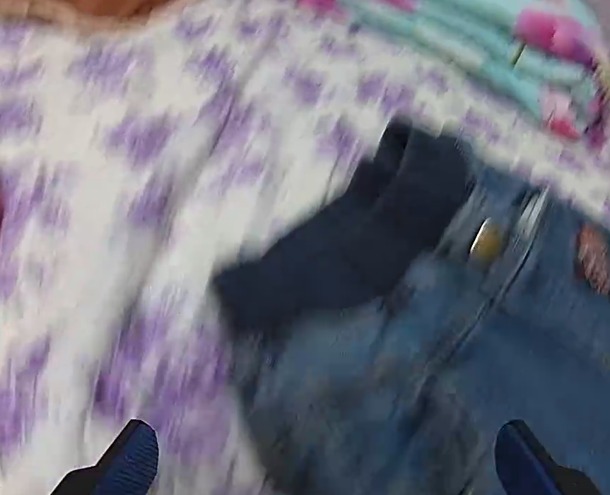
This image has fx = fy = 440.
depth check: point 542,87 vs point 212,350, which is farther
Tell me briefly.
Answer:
That's point 542,87.
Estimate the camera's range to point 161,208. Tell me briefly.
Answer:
Close to 0.19 m.
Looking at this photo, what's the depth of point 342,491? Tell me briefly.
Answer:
0.13 m or so.
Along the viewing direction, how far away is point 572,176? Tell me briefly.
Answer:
Maybe 0.35 m.
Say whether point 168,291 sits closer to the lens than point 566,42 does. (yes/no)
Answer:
yes
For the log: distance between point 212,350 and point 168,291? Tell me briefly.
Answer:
My estimate is 0.03 m.
